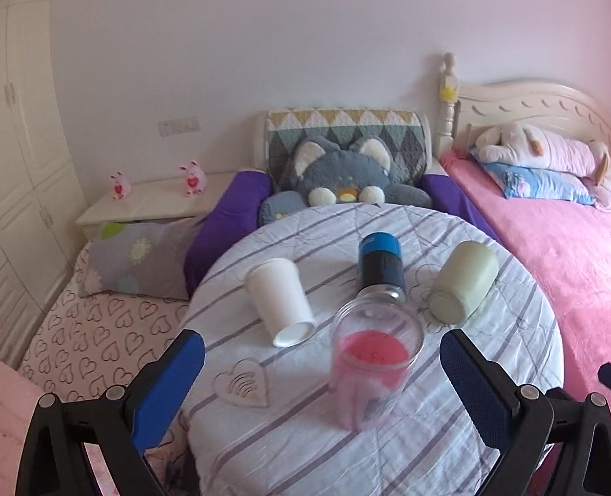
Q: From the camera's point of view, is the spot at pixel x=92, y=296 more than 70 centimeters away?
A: yes
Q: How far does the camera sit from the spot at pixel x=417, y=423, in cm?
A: 23.6
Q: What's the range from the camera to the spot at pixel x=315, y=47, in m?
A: 1.031
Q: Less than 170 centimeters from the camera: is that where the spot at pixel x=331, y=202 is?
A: yes
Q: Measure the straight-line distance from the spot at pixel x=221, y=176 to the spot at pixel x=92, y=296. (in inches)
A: 34.9
